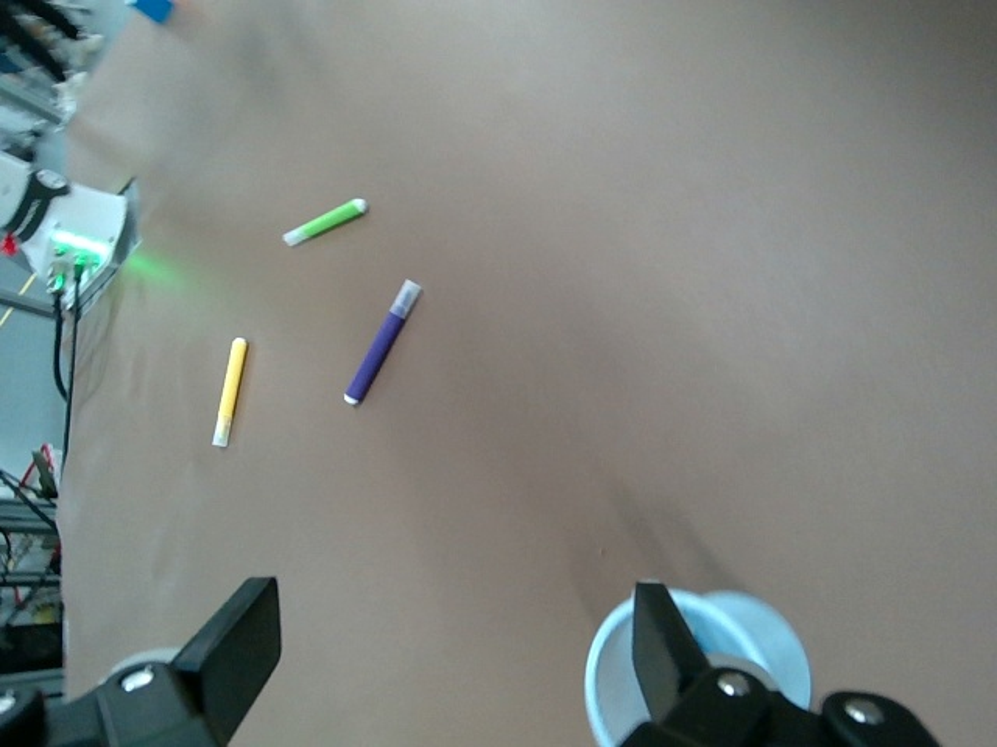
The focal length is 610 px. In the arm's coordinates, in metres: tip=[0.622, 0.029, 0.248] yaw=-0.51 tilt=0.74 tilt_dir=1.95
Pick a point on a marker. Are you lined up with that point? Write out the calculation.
Marker: at (410, 291)
Going straight down, the gripper lands at: (722, 579)
Offset right in the image ~ -0.257 m
Offset up in the image ~ 0.263 m
Image right, in the arm's axes = (cos(yaw), sin(yaw)) = (cos(-0.51), sin(-0.51)) = (0.873, -0.488)
Image up, in the arm's axes = (-sin(yaw), cos(yaw)) = (0.488, 0.873)
Move = offset right * image right + offset up * image up = -0.257 * (0.873, -0.488) + 0.263 * (0.488, 0.873) = (-0.096, 0.355) m
Target = tip + move = (0.622, 0.029) + (-0.096, 0.355) = (0.526, 0.384) m
Distance to move = sqrt((-0.096)**2 + 0.355**2) = 0.368 m
Lined up (within 0.02 m)? 0.368 >= 0.02, so no
